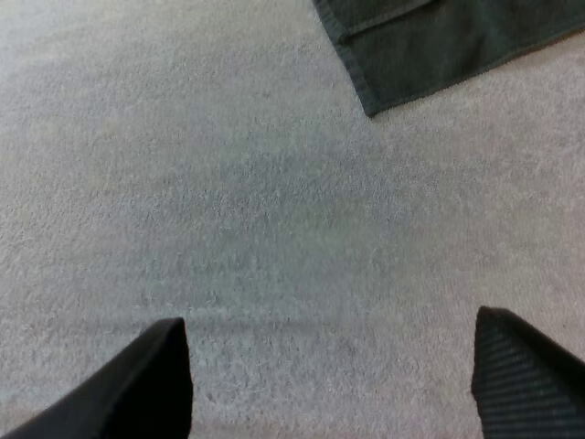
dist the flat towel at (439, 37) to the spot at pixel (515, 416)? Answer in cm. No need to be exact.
My estimate is 40 cm.
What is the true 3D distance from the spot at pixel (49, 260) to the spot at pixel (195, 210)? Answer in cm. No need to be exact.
I'd say 13 cm.
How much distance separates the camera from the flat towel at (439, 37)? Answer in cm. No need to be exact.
Roughly 45 cm.
